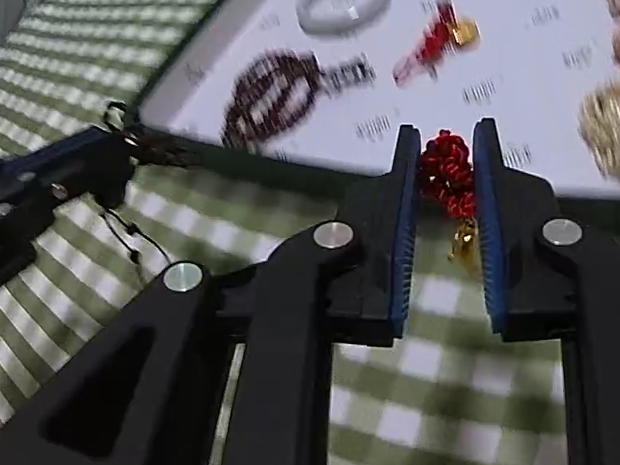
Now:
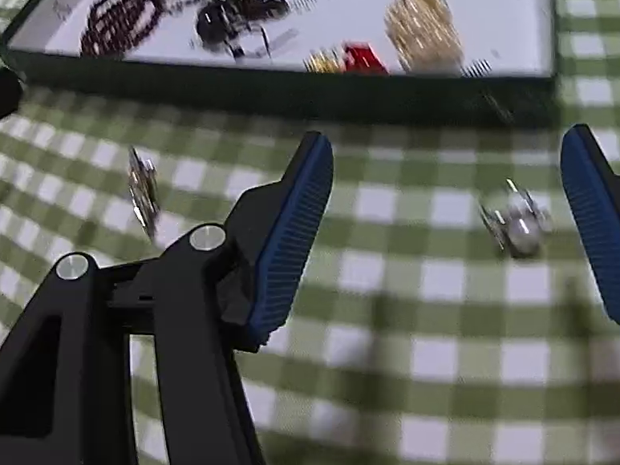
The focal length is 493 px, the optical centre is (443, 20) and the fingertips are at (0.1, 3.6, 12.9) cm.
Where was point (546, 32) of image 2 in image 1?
out of view
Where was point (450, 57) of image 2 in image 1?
out of view
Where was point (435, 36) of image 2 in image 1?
out of view
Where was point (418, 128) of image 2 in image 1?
out of view
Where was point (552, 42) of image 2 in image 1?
out of view
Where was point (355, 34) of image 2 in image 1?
[544, 129]
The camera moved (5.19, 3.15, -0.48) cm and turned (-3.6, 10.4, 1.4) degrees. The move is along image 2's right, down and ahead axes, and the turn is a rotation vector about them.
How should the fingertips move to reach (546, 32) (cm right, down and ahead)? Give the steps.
Match in image 1: out of view, so can't triangulate
Depth by eye ≈ 20.5 cm
Right of the camera = (x - centre x) · depth / focal length = (546 - 443) · 20.5 / 493 = 4.3 cm
Down from the camera = (y - centre y) · depth / focal length = (32 - 20) · 20.5 / 493 = 0.5 cm
Offset = (right, down, depth) - fingertips = (4.3, 0.5, 20.5) - (0.1, 3.6, 12.9) = (4.2, -3.1, 7.6) cm
Between the fingers? no
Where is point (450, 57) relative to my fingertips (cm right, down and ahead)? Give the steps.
Match in image 1: out of view, so can't triangulate
Depth by eye ≈ 22.0 cm
Right of the camera = (x - centre x) · depth / focal length = (450 - 443) · 22.0 / 493 = 0.3 cm
Down from the camera = (y - centre y) · depth / focal length = (57 - 20) · 22.0 / 493 = 1.7 cm
Offset = (right, down, depth) - fingertips = (0.3, 1.7, 22.0) - (0.1, 3.6, 12.9) = (0.2, -1.9, 9.1) cm
Between the fingers? no
